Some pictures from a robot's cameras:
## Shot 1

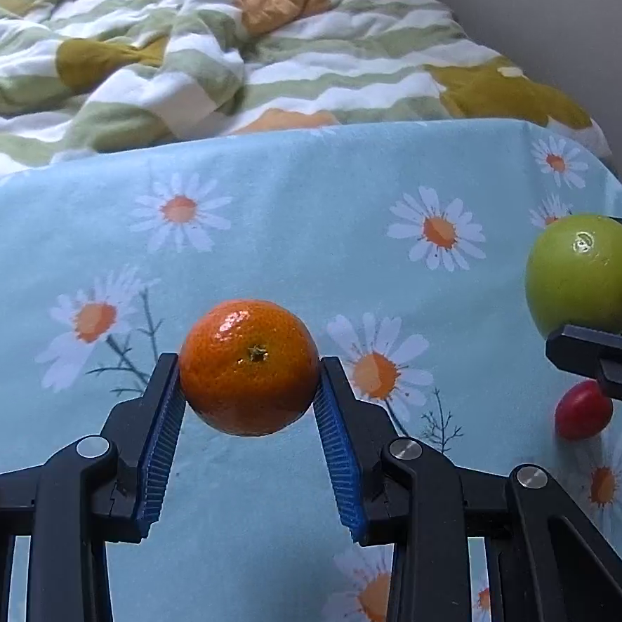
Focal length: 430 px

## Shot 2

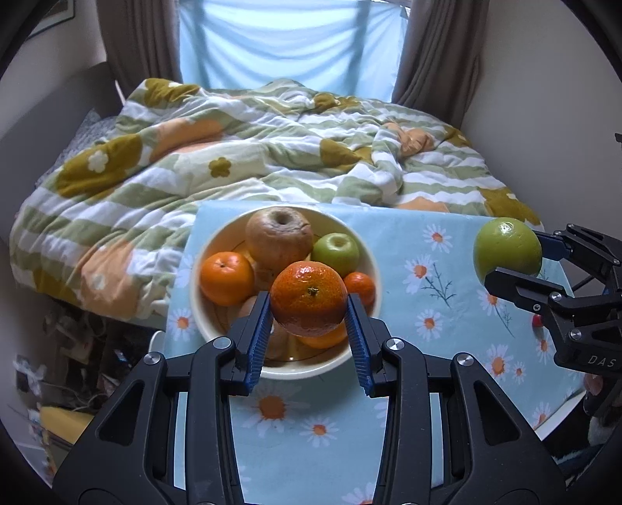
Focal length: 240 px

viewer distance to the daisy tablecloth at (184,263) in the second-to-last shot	21.2 centimeters.
